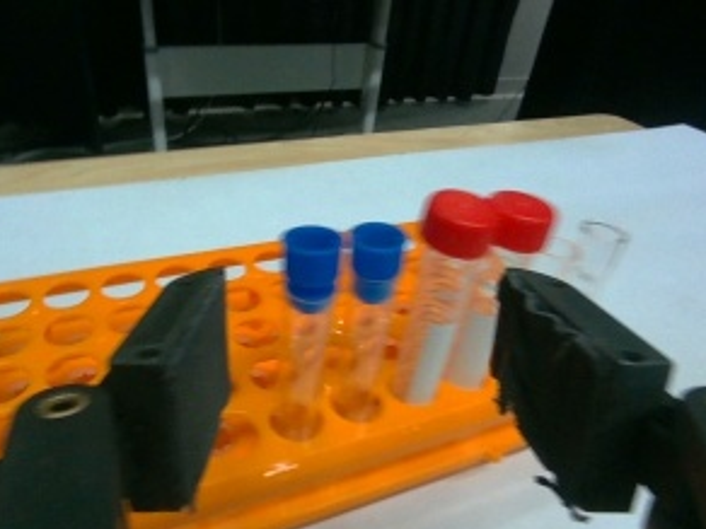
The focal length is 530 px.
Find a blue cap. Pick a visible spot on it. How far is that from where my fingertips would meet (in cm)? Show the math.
Where the fingertips would meet: at (359, 325), depth ≈ 11.4 cm
Blue cap: at (380, 237), depth ≈ 14.9 cm
Ahead = object depth - fingertip depth = 14.9 - 11.4 = 3.5 cm
Right of the fingertips ≈ 0.9 cm
Down from the fingertips ≈ -2.3 cm
Distance = √(ahead² + right² + down²) = √(3.5² + 0.9² + (-2.3)²) = 4.3 cm
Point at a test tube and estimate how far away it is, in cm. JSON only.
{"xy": [313, 242], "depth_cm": 14.2}
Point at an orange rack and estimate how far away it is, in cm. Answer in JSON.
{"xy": [35, 332], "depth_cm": 20.0}
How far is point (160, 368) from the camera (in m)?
0.072
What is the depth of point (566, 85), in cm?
139.8
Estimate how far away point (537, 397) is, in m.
0.086
